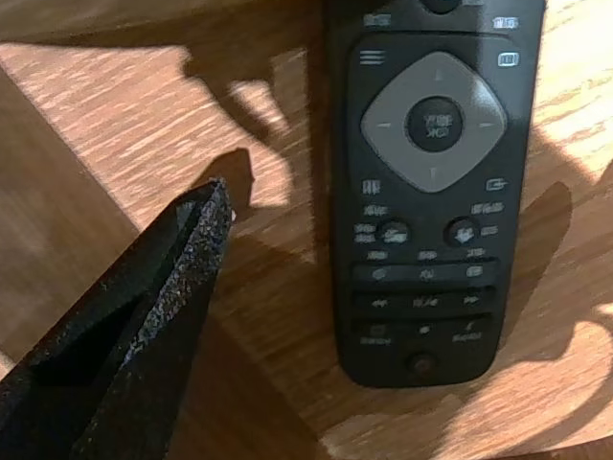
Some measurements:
What depth would a depth sensor at the camera report for the spot at pixel 404,242? [centimetres] Number only.

15

How far does the spot at pixel 582,27 lie from the point of view of this shot? [centimetres] Number only.

15

Tell me if the spot at pixel 508,159 is beyond 9.8 centimetres from the camera.

Yep

